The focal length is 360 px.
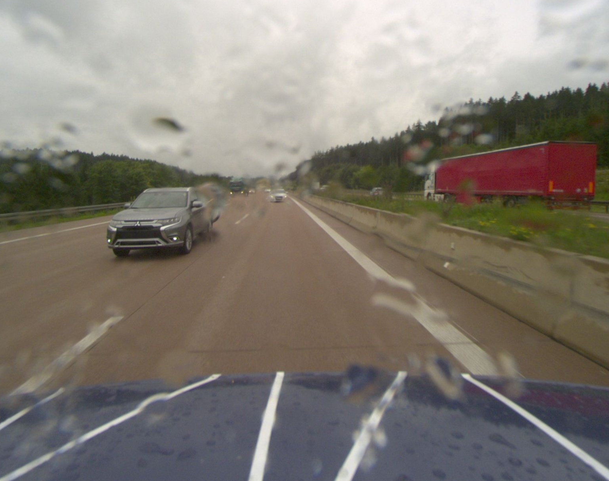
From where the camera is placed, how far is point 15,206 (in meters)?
67.5

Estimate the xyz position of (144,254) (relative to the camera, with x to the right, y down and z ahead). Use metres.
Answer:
(-4.28, 0.36, 9.46)

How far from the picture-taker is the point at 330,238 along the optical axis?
455 inches

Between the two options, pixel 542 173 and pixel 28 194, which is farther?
pixel 28 194

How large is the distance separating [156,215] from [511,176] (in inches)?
860

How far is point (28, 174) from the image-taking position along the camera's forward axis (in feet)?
223

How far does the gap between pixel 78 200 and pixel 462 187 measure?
254 ft

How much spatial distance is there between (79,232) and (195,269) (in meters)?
10.6

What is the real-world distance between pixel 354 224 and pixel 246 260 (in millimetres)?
5910

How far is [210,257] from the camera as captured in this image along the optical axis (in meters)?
8.97

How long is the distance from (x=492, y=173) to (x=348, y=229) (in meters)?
16.1

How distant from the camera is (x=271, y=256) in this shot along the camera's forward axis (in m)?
9.02

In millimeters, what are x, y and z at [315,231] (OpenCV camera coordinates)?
(328, -353, 13150)

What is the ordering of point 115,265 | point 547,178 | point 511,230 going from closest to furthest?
point 511,230
point 115,265
point 547,178

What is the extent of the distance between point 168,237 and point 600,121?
53131 millimetres

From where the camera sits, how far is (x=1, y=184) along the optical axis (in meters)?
66.5

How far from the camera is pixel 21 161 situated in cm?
7068

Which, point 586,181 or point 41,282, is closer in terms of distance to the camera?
point 41,282

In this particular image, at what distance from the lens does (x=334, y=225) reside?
1517 cm

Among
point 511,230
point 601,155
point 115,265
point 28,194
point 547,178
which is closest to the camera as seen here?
point 511,230

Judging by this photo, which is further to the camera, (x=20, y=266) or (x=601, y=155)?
(x=601, y=155)

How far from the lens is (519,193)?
22.1 meters

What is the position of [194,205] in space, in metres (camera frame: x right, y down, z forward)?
(-3.00, -0.95, 9.50)
